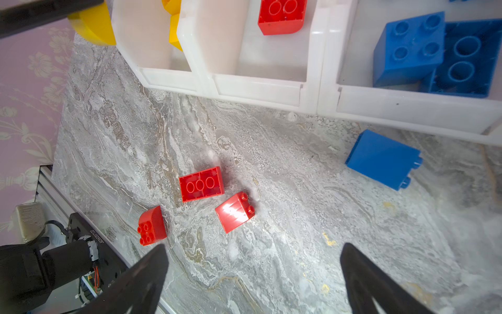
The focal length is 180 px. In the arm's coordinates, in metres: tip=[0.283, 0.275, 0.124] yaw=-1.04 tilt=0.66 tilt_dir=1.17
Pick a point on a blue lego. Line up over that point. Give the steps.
Blue lego: at (382, 159)
Spot straight below the gripper: (292, 206)
Error right in the picture ≈ 0.075 m
Error up in the picture ≈ 0.047 m
Picture right, in the arm's axes = (cos(yaw), sin(yaw)) = (cos(-1.04), sin(-1.04)) = (0.506, -0.862)
Picture up, in the arm's axes = (-sin(yaw), cos(yaw)) = (0.862, 0.506)
Move = error right × picture right + error up × picture up = 0.075 × (0.506, -0.862) + 0.047 × (0.862, 0.506) = (0.078, -0.041) m
Target = tip + move = (0.283, 0.275) + (0.078, -0.041) = (0.361, 0.234) m
Distance to move = √(0.078² + (-0.041)²) = 0.088 m
Already lined up (within 0.02 m)? 0.088 ≥ 0.02, so no
